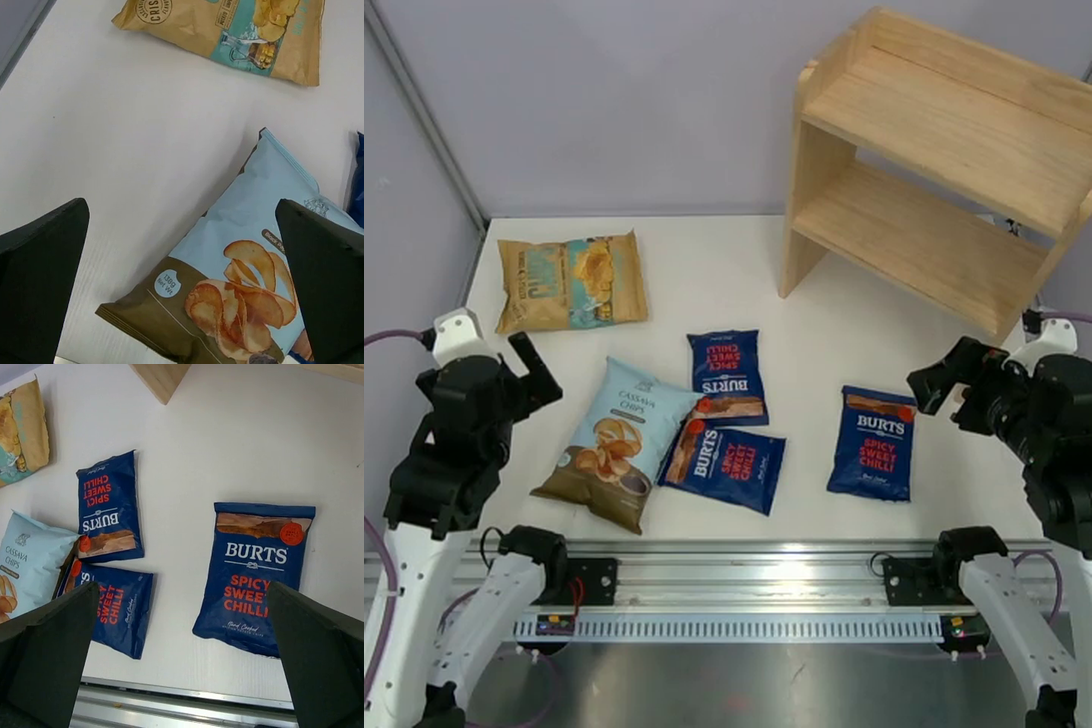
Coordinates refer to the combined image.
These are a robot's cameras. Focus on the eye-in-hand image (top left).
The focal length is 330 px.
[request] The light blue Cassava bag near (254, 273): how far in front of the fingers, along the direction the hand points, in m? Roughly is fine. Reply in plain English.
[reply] About 0.04 m.
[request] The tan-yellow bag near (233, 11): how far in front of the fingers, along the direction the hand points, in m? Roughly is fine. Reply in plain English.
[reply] About 0.34 m.
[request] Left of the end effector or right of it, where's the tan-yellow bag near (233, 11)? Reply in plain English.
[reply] right
